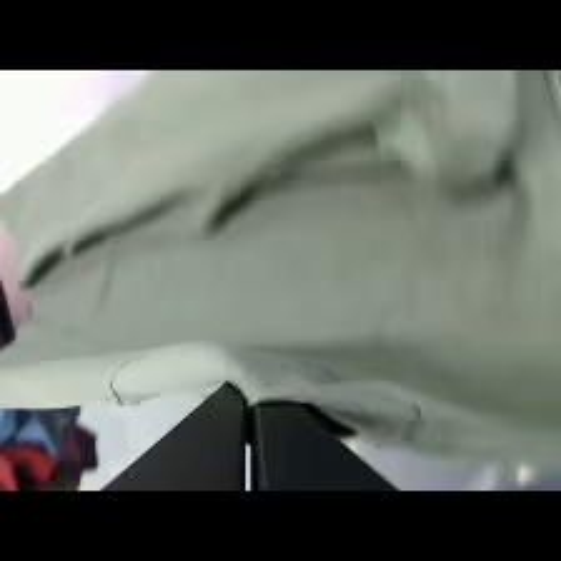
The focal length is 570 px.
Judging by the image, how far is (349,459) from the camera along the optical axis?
5.40 inches

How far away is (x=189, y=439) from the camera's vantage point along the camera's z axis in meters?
0.148
